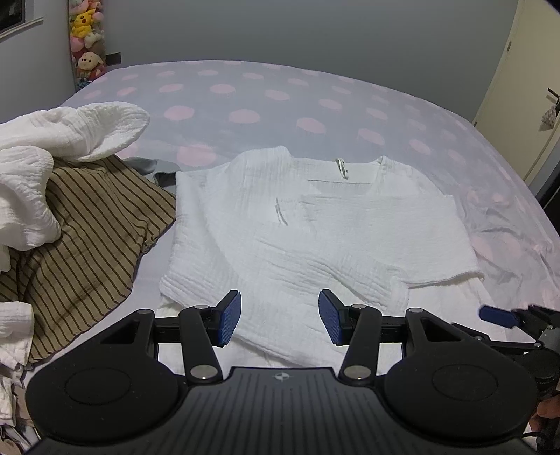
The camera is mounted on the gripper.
nearer the camera, the white crinkled shirt located at <315, 238> or the spot at pixel <127, 336> ... spot at pixel <127, 336>
deeper of the spot at pixel <441, 77> and the brown striped garment located at <88, 224> ... spot at pixel <441, 77>
the spot at pixel <280, 68> range from camera (centimeters) ... 84.4
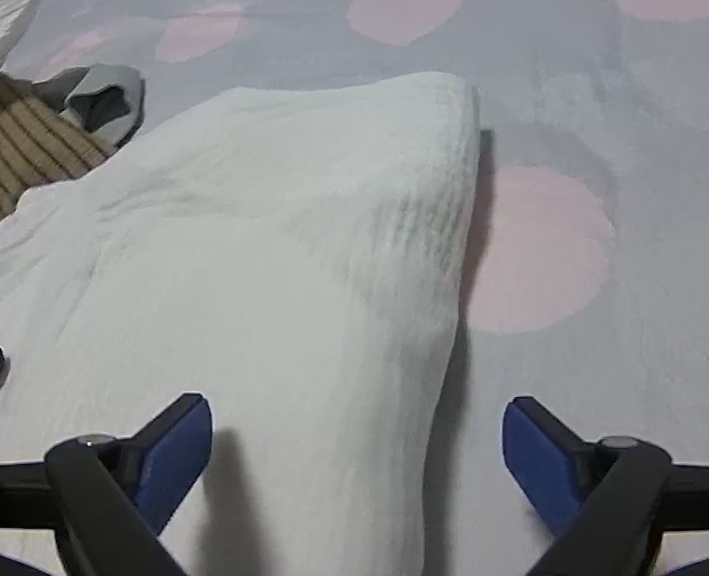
nearer the camera, the spot at pixel <10, 158> or the spot at pixel <512, 174> ... spot at pixel <512, 174>
deeper of the spot at pixel <128, 474> and the spot at pixel <472, 398> ... spot at pixel <472, 398>
the spot at pixel <428, 373> range from camera (centimeters) ... 19.1
